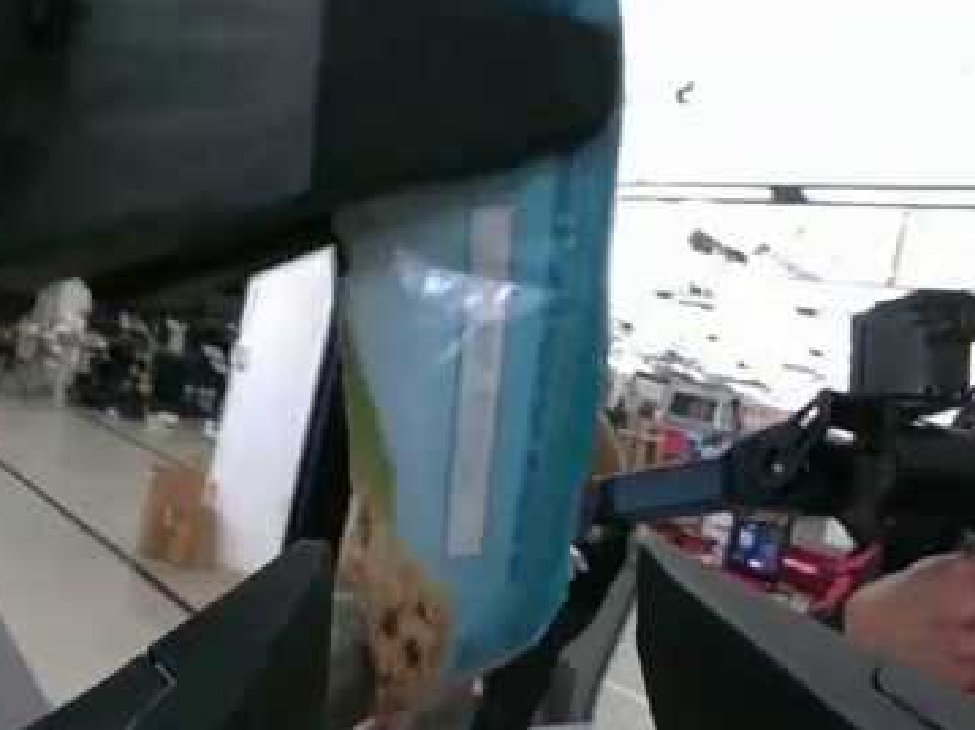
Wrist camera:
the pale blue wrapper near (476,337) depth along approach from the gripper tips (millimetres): 8
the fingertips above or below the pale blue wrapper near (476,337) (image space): below
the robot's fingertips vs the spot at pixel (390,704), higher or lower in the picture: higher
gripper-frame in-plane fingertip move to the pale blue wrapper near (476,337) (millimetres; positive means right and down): (-1, -29)
